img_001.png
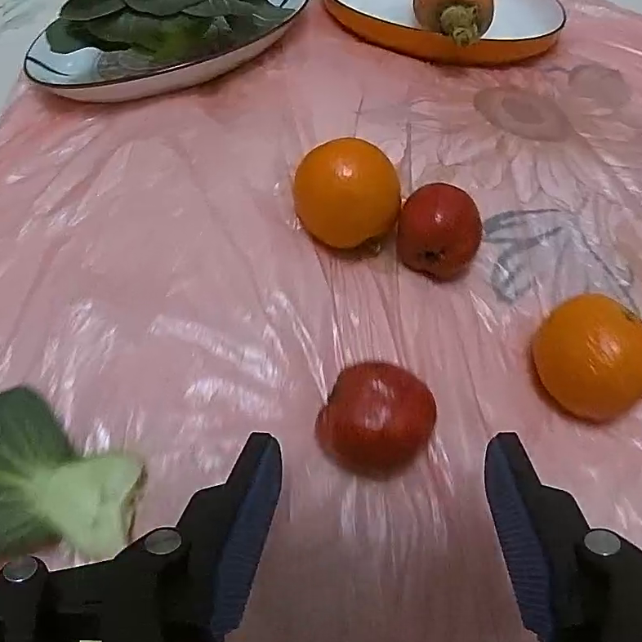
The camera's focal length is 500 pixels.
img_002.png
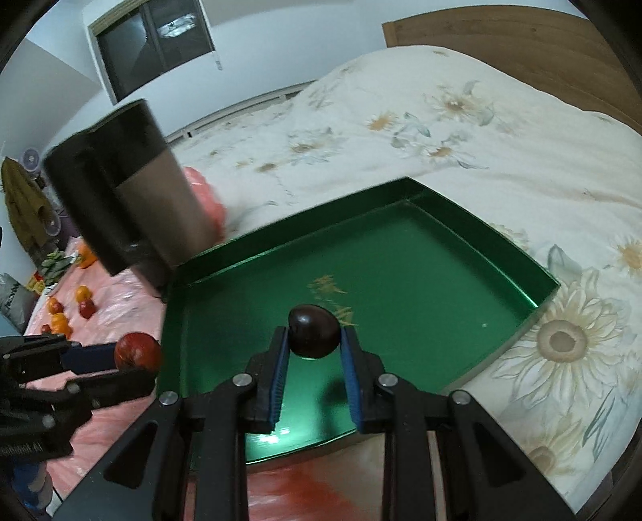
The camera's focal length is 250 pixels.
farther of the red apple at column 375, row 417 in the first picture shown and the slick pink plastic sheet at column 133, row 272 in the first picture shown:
slick pink plastic sheet
